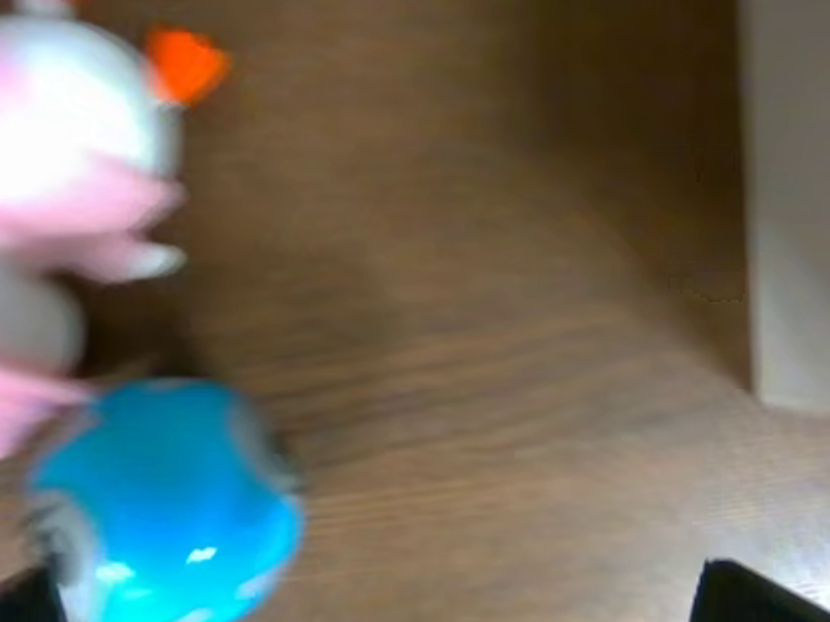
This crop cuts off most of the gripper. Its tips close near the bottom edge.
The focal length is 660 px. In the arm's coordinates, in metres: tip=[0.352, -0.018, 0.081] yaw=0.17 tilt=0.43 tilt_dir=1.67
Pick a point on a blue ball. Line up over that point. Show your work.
Blue ball: at (167, 515)
Where the gripper would land: (372, 475)
Gap right in the picture ~ -0.040 m
Gap up in the picture ~ 0.004 m
Picture right, in the arm's axes = (cos(yaw), sin(yaw)) = (cos(0.17), sin(0.17)) = (0.986, 0.169)
Picture up, in the arm's axes = (-sin(yaw), cos(yaw)) = (-0.169, 0.986)
Move = gap right * picture right + gap up * picture up = -0.040 * (0.986, 0.169) + 0.004 * (-0.169, 0.986) = (-0.040, -0.003) m
New position = tip + move = (0.352, -0.018) + (-0.040, -0.003) = (0.312, -0.021) m
Length of the move = sqrt((-0.040)**2 + (-0.003)**2) = 0.040 m
Lined up before the move (within 0.02 m)? 0.040 >= 0.02, so no
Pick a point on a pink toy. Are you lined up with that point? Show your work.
Pink toy: at (17, 128)
Where the gripper would land: (372, 475)
Gap right in the picture ~ -0.074 m
Gap up in the picture ~ 0.082 m
Picture right, in the arm's axes = (cos(yaw), sin(yaw)) = (cos(0.17), sin(0.17)) = (0.986, 0.169)
Picture up, in the arm's axes = (-sin(yaw), cos(yaw)) = (-0.169, 0.986)
Move = gap right * picture right + gap up * picture up = -0.074 * (0.986, 0.169) + 0.082 * (-0.169, 0.986) = (-0.087, 0.068) m
New position = tip + move = (0.352, -0.018) + (-0.087, 0.068) = (0.265, 0.050) m
Length of the move = sqrt((-0.087)**2 + 0.068**2) = 0.110 m
Lined up (within 0.02 m)? 0.110 >= 0.02, so no
